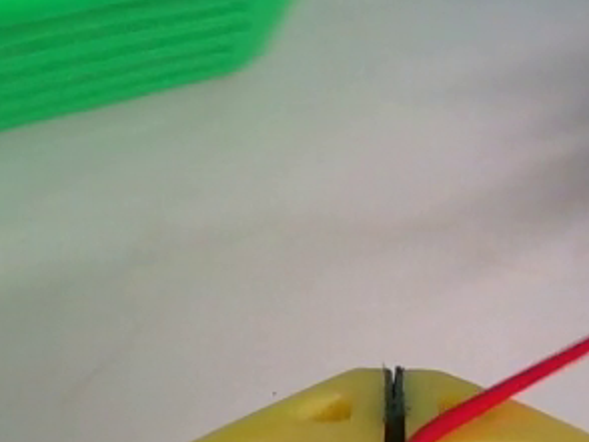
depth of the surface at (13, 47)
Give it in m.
0.205 m
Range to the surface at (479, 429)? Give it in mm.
77 mm
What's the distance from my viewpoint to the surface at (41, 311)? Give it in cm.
23.7 cm
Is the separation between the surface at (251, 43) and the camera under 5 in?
no
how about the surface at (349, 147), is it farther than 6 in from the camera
yes
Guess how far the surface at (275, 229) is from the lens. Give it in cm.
26.2 cm
